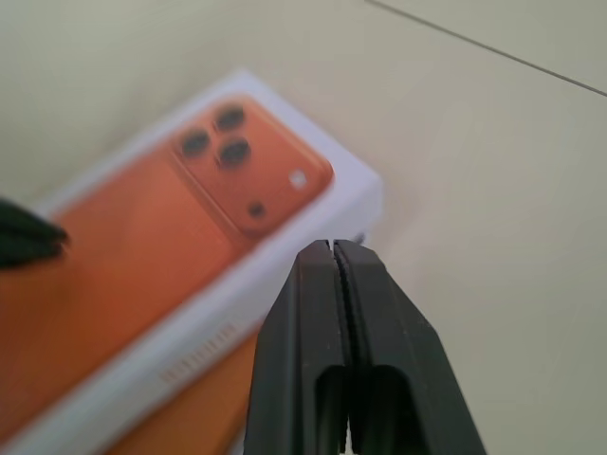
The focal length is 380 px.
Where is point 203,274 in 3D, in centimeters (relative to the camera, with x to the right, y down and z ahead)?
(-3.2, 1.6, 12.6)

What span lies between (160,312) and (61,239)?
40 millimetres

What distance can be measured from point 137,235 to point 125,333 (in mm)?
33

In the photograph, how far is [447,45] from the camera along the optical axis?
21.3 centimetres

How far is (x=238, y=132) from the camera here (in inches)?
5.98

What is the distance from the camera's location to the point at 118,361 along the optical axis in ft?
0.383

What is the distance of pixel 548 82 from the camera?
0.198 metres

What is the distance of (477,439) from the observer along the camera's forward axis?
52mm

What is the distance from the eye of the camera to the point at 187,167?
0.484 ft

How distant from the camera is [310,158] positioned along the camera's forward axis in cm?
14.2

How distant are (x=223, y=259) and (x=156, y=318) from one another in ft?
0.094

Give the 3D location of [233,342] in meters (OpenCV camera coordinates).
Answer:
(-0.024, 0.042, 0.135)

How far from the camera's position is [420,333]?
63mm

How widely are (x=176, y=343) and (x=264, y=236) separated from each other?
0.146 feet

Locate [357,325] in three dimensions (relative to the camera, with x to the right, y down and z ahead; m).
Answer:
(0.010, 0.017, 0.063)

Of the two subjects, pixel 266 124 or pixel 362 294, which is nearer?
pixel 362 294

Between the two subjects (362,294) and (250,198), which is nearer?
(362,294)

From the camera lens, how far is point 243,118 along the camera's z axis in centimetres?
15.5

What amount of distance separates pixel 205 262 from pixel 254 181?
0.115 ft

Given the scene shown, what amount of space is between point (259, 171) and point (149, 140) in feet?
0.189
